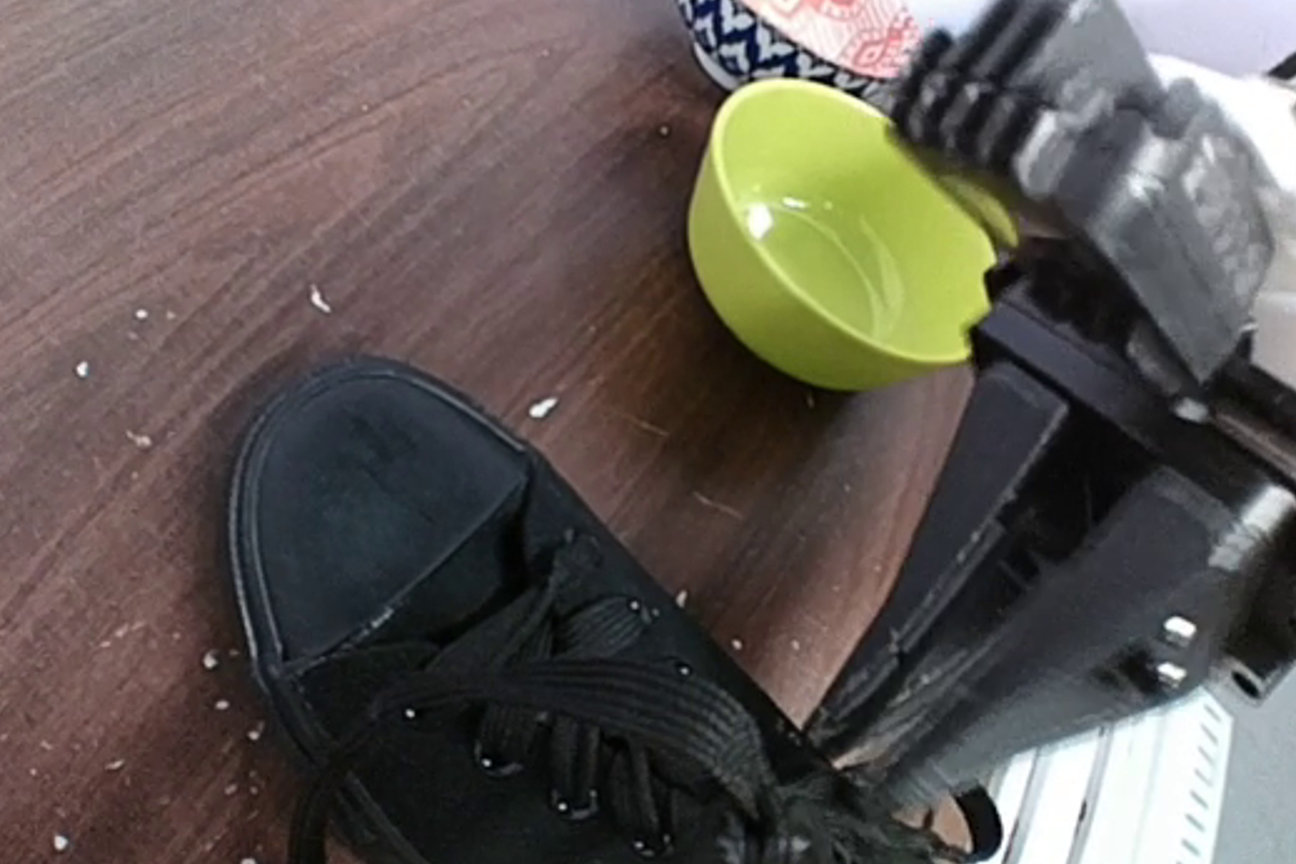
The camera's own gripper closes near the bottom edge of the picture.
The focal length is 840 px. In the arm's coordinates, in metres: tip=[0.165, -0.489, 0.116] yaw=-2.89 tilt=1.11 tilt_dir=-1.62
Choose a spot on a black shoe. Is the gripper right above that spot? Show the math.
Black shoe: at (520, 732)
Where the gripper would land: (582, 856)
Offset right in the image ≈ -0.015 m
Offset up in the image ≈ 0.022 m
Image right, in the arm's axes = (cos(yaw), sin(yaw)) = (cos(-2.89), sin(-2.89)) = (-0.969, -0.249)
Image up, in the arm's axes = (-sin(yaw), cos(yaw)) = (0.249, -0.969)
Move = offset right · image right + offset up · image up = -0.015 · (-0.969, -0.249) + 0.022 · (0.249, -0.969) = (0.020, -0.018) m
New position = tip + move = (0.165, -0.489) + (0.020, -0.018) = (0.185, -0.507) m
Distance to move = √(0.020² + (-0.018)²) = 0.027 m
Lined up (within 0.02 m)? 0.027 ≥ 0.02, so no
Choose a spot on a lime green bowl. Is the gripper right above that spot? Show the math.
Lime green bowl: at (832, 253)
Where the gripper would land: (582, 856)
Offset right in the image ≈ 0.081 m
Offset up in the image ≈ 0.210 m
Image right, in the arm's axes = (cos(yaw), sin(yaw)) = (cos(-2.89), sin(-2.89)) = (-0.969, -0.249)
Image up, in the arm's axes = (-sin(yaw), cos(yaw)) = (0.249, -0.969)
Move = offset right · image right + offset up · image up = 0.081 · (-0.969, -0.249) + 0.210 · (0.249, -0.969) = (-0.026, -0.224) m
New position = tip + move = (0.165, -0.489) + (-0.026, -0.224) = (0.139, -0.713) m
Distance to move = √((-0.026)² + (-0.224)²) = 0.226 m
Lined up (within 0.02 m)? 0.226 ≥ 0.02, so no
